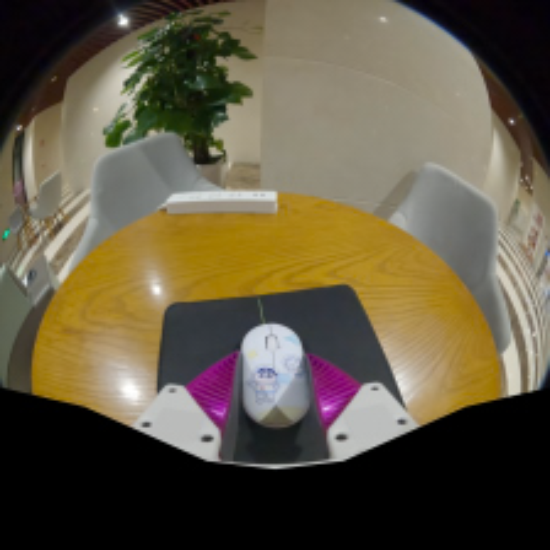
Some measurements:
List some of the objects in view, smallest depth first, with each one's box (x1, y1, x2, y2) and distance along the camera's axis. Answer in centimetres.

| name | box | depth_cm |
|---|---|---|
| black mouse pad | [157, 285, 405, 464] | 24.0 |
| white power strip | [160, 192, 277, 214] | 40.5 |
| gray chair | [69, 133, 219, 273] | 75.8 |

